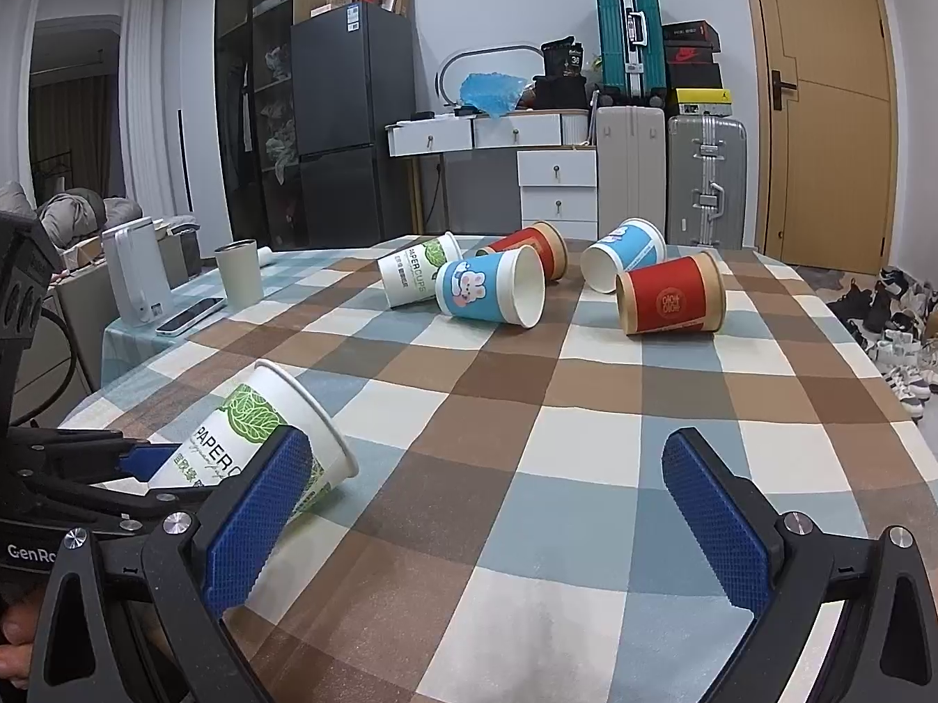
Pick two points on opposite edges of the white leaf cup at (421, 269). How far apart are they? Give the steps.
True size ≈ 5.9 cm
Endpoints: (413, 246), (433, 298)
Size in the image = sqrt((433 - 413)^2 + (298 - 246)^2) = 56 px
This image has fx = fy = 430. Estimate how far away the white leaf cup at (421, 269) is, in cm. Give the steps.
Depth = focal length * true size / size in the image = 430 * 5.9 / 56 = 45.3 cm
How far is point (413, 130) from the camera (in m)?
1.863
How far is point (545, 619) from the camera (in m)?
0.134
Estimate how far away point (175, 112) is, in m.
2.369
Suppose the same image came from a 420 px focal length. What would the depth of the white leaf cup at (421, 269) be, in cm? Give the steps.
Depth = focal length * true size / size in the image = 420 * 5.9 / 56 = 44.2 cm
